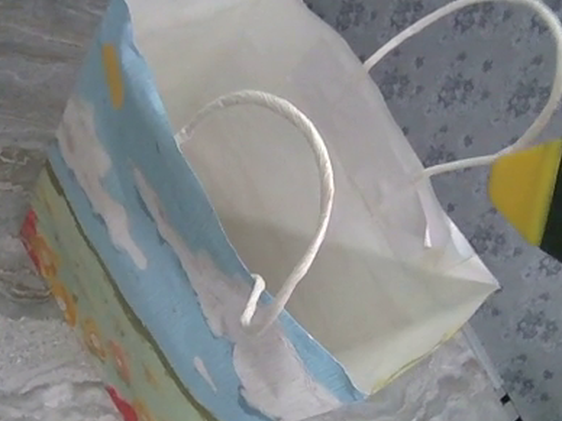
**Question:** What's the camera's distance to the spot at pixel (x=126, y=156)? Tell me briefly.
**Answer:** Roughly 272 millimetres.

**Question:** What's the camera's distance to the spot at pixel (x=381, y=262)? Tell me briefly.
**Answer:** Roughly 335 millimetres.

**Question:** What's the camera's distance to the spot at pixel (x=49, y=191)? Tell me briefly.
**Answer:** Roughly 368 millimetres.

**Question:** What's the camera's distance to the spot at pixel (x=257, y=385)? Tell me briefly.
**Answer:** Roughly 258 millimetres.

